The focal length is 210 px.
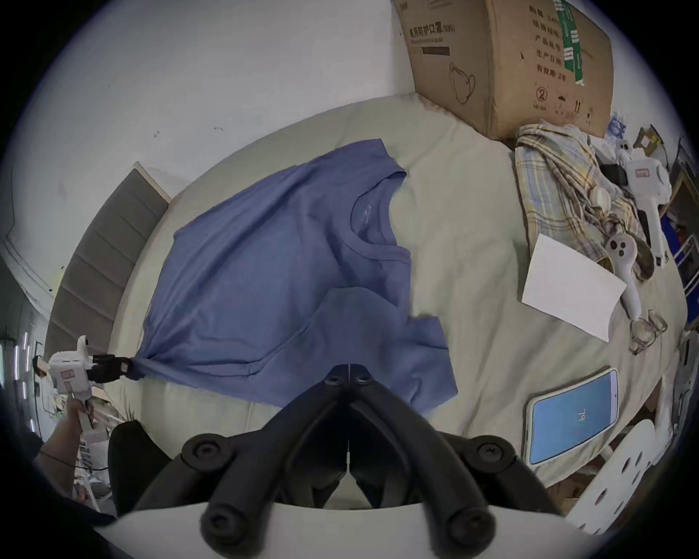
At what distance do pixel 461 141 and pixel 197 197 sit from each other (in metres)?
0.895

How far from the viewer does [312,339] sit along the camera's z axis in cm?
20.1

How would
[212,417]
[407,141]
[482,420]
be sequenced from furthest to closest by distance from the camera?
[407,141], [212,417], [482,420]

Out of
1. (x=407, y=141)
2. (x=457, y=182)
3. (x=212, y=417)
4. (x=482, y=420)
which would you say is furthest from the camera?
(x=407, y=141)

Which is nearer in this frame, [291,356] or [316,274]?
[291,356]

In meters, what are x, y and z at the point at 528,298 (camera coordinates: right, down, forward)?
(0.191, 0.020, 0.167)

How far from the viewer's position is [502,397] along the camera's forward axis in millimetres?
138

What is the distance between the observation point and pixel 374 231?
0.264 metres

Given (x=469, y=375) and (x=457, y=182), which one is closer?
(x=469, y=375)

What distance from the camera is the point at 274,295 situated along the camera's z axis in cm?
25.1

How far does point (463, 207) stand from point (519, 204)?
0.320ft

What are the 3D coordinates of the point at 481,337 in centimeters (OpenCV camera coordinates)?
(13.1, 5.8, 17.3)

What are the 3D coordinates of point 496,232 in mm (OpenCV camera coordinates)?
(191, -63, 222)

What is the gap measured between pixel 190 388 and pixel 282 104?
1.041 m

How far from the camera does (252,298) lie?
10.16 inches

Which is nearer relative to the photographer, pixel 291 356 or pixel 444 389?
pixel 444 389

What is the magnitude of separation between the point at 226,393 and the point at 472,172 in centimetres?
49.9

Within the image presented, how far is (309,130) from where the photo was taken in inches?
23.30

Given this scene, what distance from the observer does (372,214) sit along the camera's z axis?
0.911 ft

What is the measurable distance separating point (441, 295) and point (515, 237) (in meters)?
0.138

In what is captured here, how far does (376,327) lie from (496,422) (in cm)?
15.3

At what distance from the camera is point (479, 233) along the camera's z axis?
0.228 metres

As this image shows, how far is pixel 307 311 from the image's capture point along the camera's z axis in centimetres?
22.7
